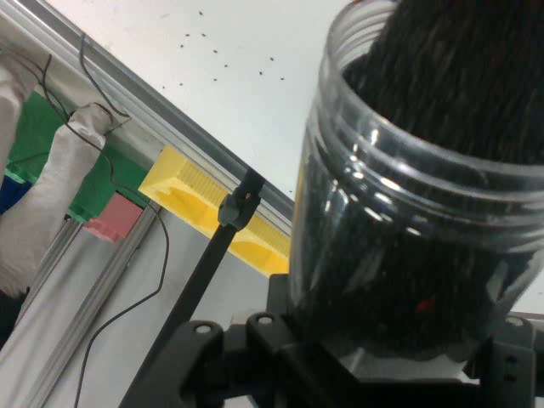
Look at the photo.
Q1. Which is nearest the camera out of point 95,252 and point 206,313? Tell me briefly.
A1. Between point 95,252 and point 206,313, the lens is nearest to point 206,313.

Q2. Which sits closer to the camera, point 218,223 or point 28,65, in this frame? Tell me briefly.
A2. For point 218,223 versus point 28,65, closer to the camera is point 218,223.

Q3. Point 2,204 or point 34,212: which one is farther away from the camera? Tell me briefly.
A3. Ranking point 2,204 and point 34,212 by depth, the farther comes out as point 2,204.

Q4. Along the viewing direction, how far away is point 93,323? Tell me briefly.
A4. Point 93,323 lies at roughly 6.6 feet from the camera.

